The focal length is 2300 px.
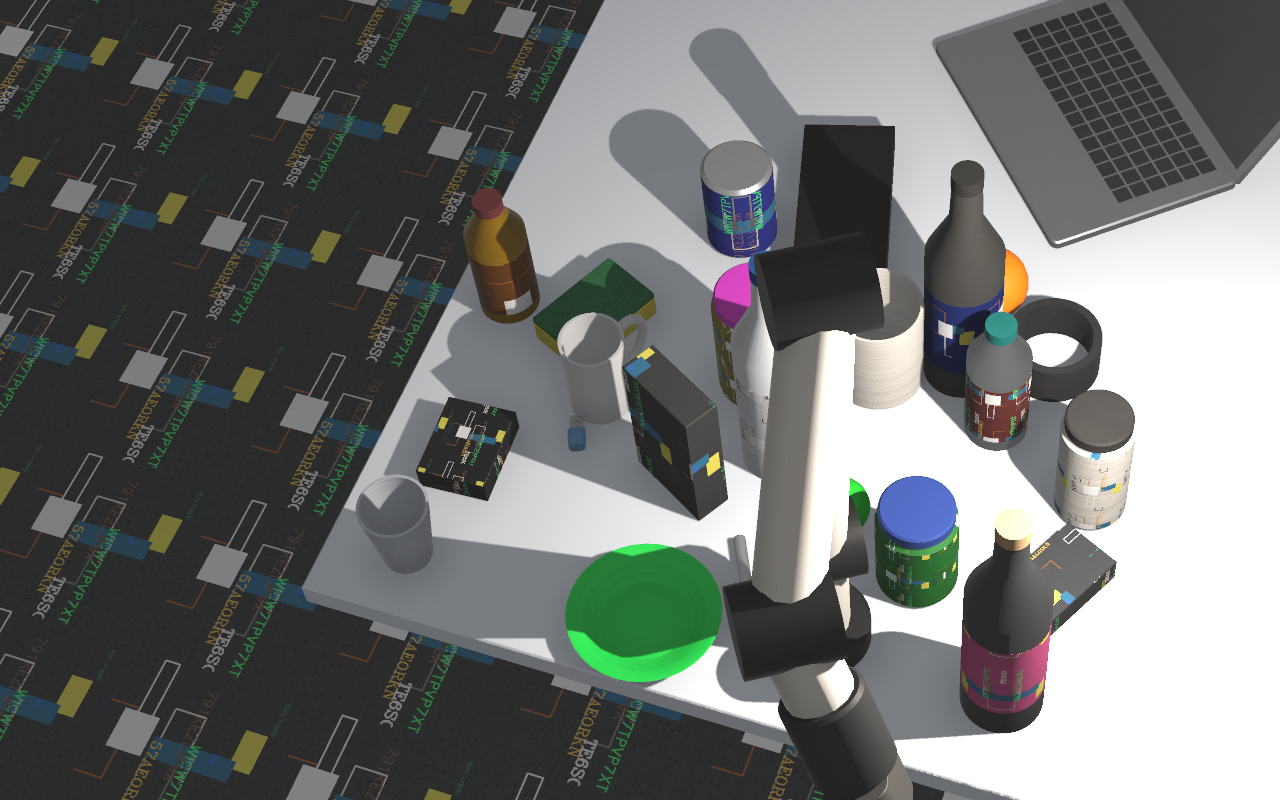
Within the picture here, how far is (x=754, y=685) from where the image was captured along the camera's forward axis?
2.126m

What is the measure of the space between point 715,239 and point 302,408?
1134mm

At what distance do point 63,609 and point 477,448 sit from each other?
115.9 cm

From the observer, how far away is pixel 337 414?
131.82 inches

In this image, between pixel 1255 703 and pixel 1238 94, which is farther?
pixel 1238 94

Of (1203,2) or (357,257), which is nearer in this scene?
(1203,2)

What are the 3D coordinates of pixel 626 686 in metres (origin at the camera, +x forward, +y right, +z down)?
(2.145, -0.013, 0.267)

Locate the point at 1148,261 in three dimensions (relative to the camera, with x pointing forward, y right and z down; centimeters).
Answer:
(235.7, 52.2, -14.2)

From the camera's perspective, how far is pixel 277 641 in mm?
3142

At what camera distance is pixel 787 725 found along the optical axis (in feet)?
5.502

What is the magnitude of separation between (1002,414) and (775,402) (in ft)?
2.092

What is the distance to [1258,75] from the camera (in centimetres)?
237.0

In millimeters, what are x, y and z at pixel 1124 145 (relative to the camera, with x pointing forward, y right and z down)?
(2430, 512, -269)

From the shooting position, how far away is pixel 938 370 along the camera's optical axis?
7.420 feet

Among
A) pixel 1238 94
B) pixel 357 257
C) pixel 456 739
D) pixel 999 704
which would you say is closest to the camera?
pixel 999 704

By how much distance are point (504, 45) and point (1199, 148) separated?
1576 mm

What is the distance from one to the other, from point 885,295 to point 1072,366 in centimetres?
19.5

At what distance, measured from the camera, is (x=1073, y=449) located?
6.845 feet

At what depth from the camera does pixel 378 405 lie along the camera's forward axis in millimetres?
3350

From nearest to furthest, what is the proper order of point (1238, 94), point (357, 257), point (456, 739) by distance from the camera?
point (1238, 94), point (456, 739), point (357, 257)

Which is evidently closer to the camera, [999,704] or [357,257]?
[999,704]

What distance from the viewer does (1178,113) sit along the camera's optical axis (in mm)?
2447

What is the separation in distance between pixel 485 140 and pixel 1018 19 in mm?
1263
